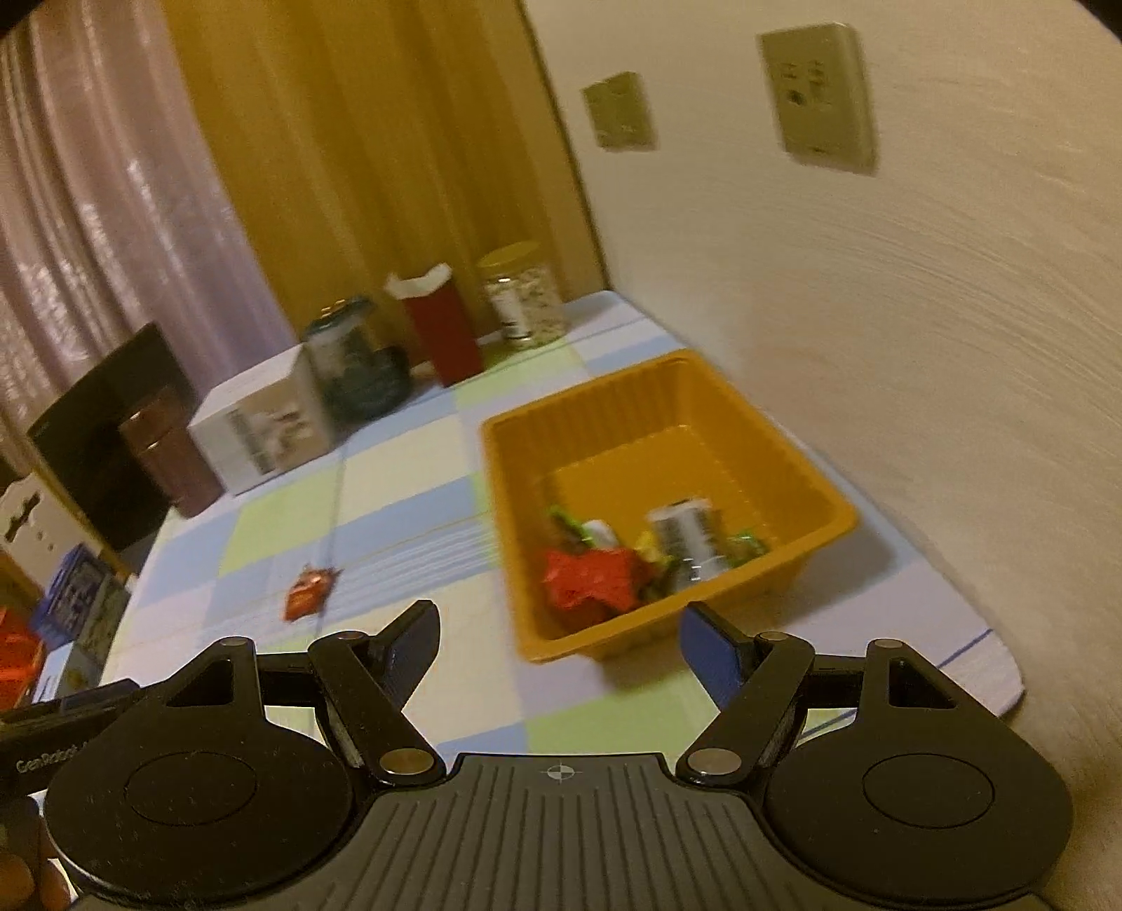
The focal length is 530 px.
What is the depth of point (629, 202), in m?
0.599
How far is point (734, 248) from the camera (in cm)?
41.6
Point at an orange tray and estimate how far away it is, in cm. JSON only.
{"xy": [625, 444], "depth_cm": 50.5}
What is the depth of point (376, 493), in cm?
58.6
